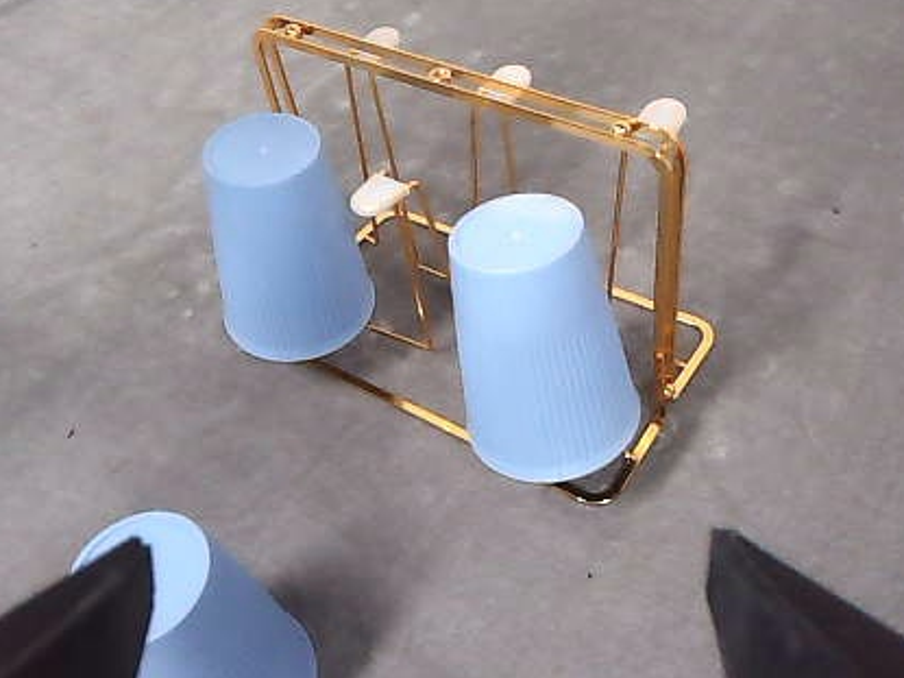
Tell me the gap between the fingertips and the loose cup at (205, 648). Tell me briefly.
Around 271 mm to the loose cup at (205, 648).
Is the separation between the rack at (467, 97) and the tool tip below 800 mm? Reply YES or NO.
YES
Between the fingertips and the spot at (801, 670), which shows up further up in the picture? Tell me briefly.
The fingertips are further up in the picture.
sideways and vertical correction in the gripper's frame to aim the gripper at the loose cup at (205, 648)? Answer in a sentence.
It's 83 mm left and 170 mm down in the gripper's frame.
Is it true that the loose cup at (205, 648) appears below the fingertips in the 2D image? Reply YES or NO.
YES.
